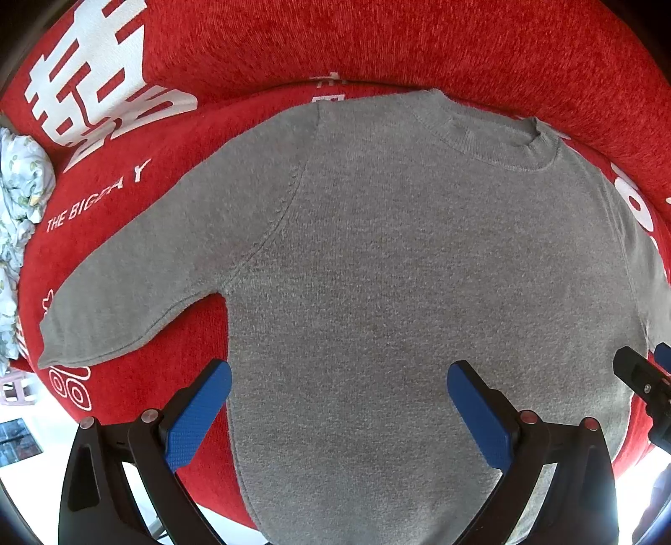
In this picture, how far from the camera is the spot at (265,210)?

16.8cm

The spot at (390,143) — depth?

16.1cm

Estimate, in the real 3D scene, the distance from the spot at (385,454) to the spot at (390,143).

19.8cm

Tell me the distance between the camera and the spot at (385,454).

11.8cm

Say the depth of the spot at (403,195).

15.3cm

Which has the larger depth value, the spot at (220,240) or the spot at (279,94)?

the spot at (279,94)

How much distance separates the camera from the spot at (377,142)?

16.3cm

